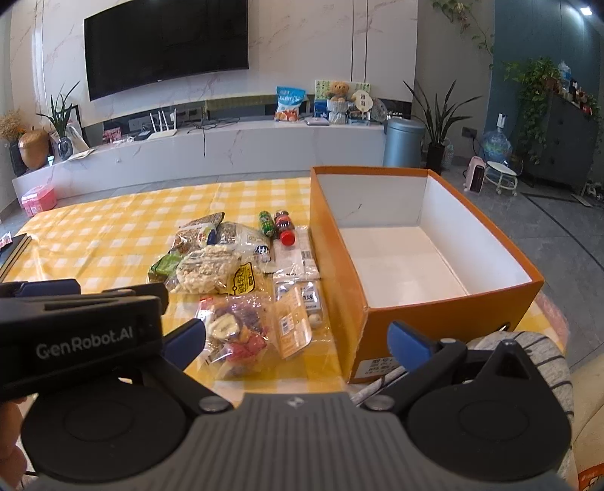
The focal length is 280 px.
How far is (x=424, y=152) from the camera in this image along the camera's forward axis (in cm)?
179.0

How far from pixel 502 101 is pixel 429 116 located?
2.757ft

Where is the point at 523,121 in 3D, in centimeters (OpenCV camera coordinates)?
(187.7, -110.7, 161.9)

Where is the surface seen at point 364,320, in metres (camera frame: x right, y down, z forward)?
(0.047, 0.048, 0.199)

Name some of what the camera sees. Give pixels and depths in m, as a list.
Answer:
- fruit bag (238, 336): 0.250 m

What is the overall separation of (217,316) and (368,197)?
30.4 cm

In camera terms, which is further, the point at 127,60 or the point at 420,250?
the point at 127,60

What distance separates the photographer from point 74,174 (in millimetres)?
1530

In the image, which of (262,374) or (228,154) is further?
(228,154)

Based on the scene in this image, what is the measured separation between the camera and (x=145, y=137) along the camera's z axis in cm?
155.9

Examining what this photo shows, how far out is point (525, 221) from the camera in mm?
1302

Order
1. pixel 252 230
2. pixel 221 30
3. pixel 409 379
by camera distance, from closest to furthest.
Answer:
1. pixel 409 379
2. pixel 252 230
3. pixel 221 30

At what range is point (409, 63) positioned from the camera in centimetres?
151.8

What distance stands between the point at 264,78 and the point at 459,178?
148.5 centimetres

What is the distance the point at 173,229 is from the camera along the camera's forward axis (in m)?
0.477

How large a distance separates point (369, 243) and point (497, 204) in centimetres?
154.4

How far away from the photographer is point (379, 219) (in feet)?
1.548

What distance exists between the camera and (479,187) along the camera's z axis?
151.1 centimetres
